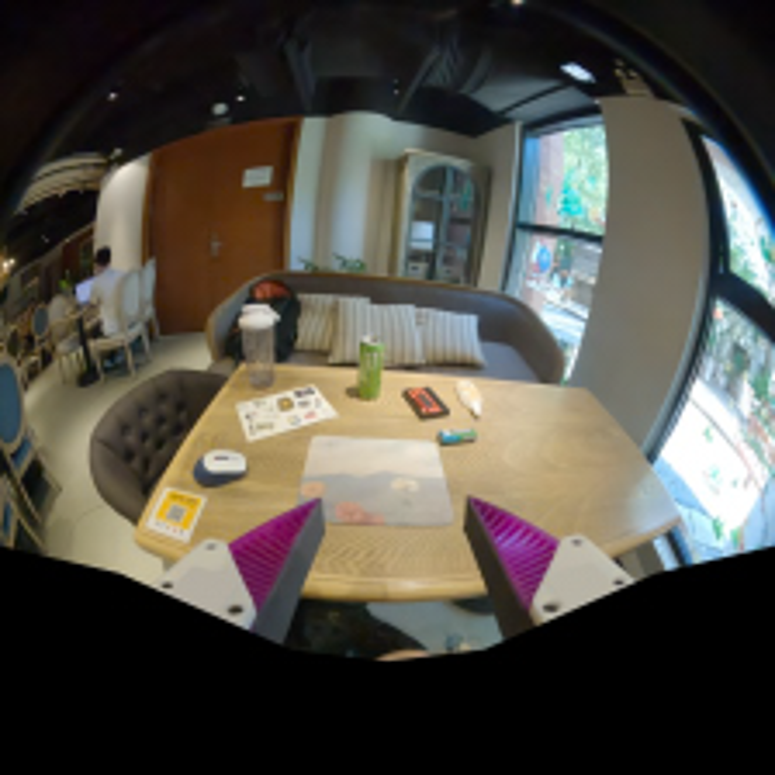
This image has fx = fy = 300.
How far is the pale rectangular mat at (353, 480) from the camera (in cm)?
54.5
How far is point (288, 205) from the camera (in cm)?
254.6
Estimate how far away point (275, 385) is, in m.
0.77
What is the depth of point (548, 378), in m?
1.37
